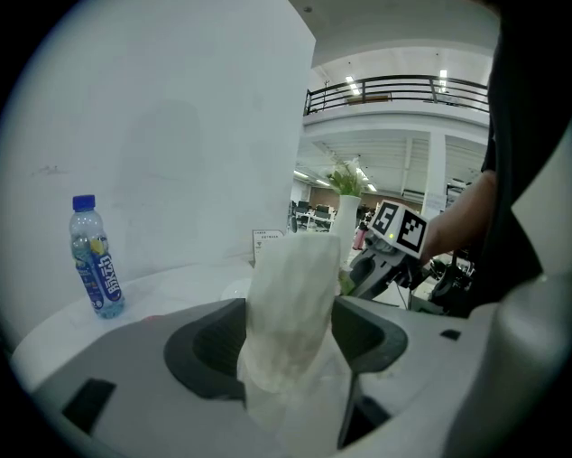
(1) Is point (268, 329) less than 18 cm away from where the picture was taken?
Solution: yes
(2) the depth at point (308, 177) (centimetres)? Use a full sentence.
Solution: In this image, the depth of point (308, 177) is roughly 431.0 cm.
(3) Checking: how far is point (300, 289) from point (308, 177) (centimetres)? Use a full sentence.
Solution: Measured in 3D, the distance from point (300, 289) to point (308, 177) is 461.9 cm.
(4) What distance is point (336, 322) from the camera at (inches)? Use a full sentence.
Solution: Relative to the camera, point (336, 322) sits at a depth of 3.8 in.
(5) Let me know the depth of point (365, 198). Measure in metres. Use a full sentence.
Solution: Measured from the camera, point (365, 198) is 4.897 m away.
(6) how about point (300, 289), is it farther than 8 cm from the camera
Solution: yes
